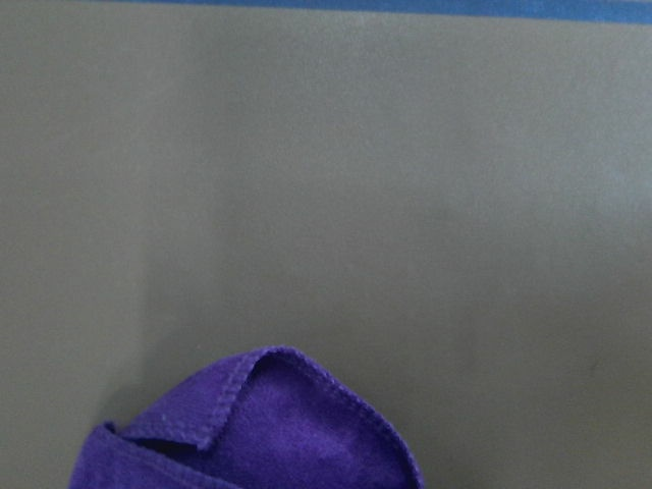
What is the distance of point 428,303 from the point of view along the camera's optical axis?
0.190 m

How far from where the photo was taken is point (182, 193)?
19.4cm

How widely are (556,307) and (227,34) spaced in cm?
17.7

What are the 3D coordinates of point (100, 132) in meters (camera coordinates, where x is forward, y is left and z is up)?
(0.196, 0.094, 0.046)

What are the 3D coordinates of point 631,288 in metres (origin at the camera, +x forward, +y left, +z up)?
(0.190, -0.123, -0.019)

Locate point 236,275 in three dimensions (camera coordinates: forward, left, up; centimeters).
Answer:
(19.1, 3.7, -1.3)

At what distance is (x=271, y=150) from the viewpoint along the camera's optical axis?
0.641 feet

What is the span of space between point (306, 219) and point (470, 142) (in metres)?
0.075

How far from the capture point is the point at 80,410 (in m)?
0.189

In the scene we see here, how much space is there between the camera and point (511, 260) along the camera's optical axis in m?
0.191

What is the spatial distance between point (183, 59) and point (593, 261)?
189mm

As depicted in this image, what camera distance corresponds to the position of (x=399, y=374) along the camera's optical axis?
0.189m

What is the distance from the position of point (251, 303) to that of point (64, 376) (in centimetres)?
8.1

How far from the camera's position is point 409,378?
7.43 inches

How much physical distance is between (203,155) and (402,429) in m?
0.137

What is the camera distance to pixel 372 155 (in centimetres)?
19.5

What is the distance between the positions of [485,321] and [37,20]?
226 millimetres

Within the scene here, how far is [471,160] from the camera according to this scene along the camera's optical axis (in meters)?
0.194
